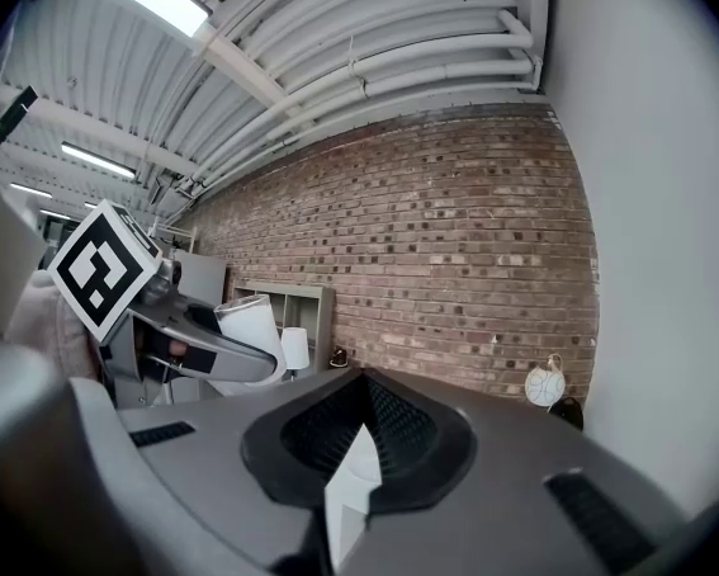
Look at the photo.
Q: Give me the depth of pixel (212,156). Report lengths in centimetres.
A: 139.3 centimeters
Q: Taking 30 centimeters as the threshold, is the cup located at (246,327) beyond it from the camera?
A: No
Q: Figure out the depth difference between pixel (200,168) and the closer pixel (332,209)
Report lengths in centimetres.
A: 37.5 centimeters
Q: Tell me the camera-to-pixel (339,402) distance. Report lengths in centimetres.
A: 8.6 centimeters
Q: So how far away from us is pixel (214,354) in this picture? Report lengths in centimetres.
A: 11.8 centimeters
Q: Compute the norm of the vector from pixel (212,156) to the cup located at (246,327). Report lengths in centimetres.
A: 227.6 centimeters
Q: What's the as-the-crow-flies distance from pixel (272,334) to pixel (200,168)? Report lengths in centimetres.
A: 255.3 centimeters
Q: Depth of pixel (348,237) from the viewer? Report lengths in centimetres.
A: 109.7 centimeters
